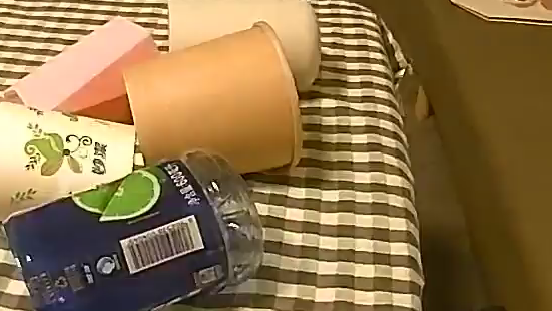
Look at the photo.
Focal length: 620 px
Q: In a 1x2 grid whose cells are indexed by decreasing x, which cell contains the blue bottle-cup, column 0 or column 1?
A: column 1
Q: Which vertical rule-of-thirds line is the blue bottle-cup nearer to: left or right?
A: left
